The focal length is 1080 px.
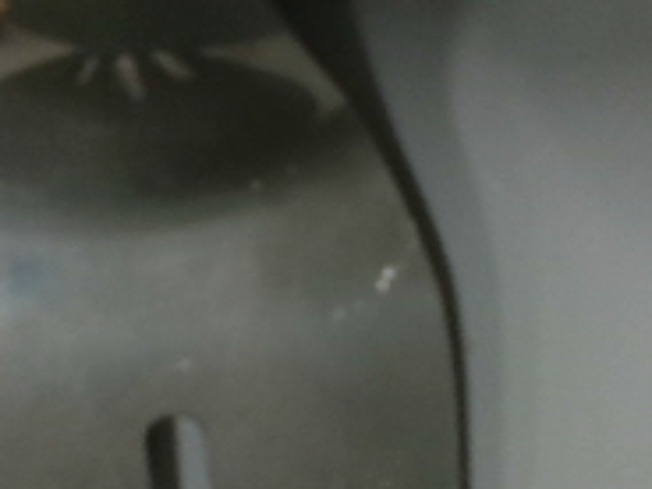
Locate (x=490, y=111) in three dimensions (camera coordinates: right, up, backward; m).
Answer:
(0.012, 0.010, -0.080)

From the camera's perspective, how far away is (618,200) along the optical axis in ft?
0.27

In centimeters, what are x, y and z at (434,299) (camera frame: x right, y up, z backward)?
(0.8, -0.4, -8.0)

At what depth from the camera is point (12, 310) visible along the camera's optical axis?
0.246 feet

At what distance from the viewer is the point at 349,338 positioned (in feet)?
0.26

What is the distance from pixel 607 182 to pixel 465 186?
0.01 m

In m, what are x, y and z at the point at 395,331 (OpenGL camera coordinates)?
(0.005, -0.006, -0.079)

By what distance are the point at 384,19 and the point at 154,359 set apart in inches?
1.14

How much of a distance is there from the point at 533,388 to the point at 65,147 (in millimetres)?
40

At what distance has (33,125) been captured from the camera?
0.07m

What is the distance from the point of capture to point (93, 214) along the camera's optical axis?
0.242ft

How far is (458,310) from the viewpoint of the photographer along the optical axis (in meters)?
0.08

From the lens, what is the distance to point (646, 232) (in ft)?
0.27

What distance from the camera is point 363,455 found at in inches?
3.19

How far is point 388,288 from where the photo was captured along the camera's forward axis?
3.09 inches
